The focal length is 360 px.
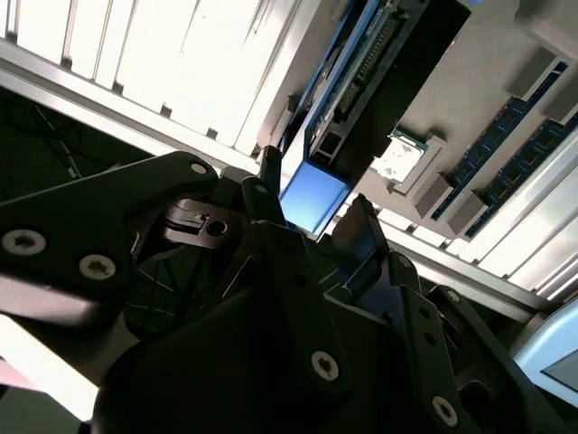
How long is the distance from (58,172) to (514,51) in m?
1.377

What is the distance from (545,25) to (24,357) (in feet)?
0.568

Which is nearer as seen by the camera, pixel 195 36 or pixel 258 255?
pixel 258 255

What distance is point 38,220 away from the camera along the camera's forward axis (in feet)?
0.218

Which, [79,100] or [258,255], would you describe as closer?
[258,255]

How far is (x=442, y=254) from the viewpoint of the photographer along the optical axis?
1.145 feet

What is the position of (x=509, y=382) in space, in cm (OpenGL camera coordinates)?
(5.7, -4.3, -9.1)

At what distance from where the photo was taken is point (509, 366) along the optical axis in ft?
0.317

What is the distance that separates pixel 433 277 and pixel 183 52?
308mm

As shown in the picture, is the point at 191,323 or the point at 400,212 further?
the point at 400,212

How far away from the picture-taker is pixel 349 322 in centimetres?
8.7

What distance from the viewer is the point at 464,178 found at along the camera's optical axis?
10.88 inches

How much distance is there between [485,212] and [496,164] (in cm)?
4.2

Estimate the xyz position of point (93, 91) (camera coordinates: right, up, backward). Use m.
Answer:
(-0.154, 0.098, -0.280)

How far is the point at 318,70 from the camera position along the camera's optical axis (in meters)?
0.242

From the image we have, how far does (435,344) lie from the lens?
0.281 feet

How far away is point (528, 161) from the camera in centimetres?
27.2

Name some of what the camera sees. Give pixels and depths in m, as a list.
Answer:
- disk (388, 81): 0.122 m
